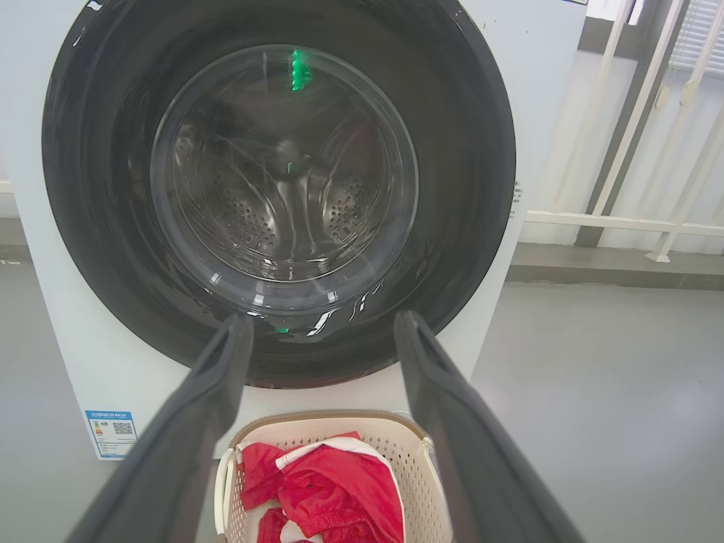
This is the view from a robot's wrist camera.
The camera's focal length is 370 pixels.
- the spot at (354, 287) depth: 48.8 centimetres.
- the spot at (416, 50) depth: 32.7 centimetres.
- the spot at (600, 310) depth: 129.5 centimetres.
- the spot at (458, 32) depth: 31.9 centimetres.
